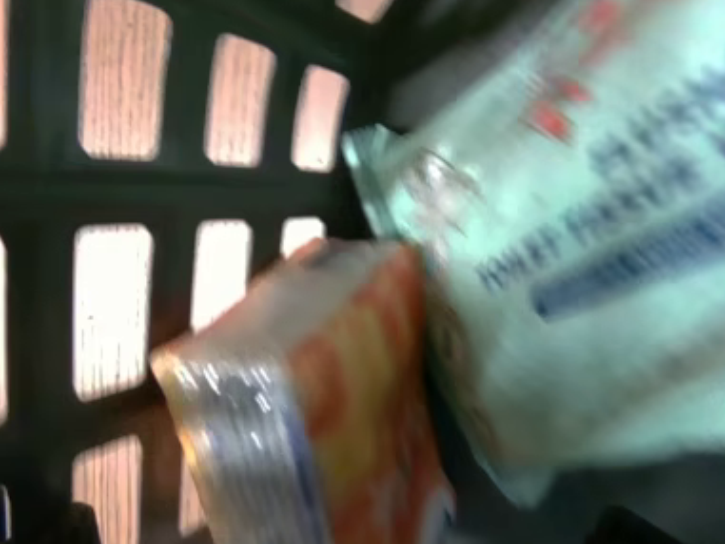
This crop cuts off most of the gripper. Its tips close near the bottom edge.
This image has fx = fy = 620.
Is 1.4 inches more than the distance from the fingertips to the green packet? Write 1 for yes and 0 for no.
Answer:
0
